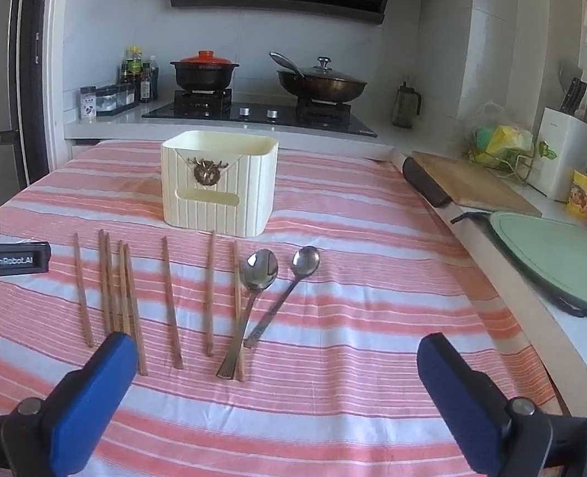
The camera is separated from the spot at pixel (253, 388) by 27.1 cm.
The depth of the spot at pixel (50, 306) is 30.6 cm.
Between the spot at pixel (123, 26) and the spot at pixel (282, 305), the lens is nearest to the spot at pixel (282, 305).
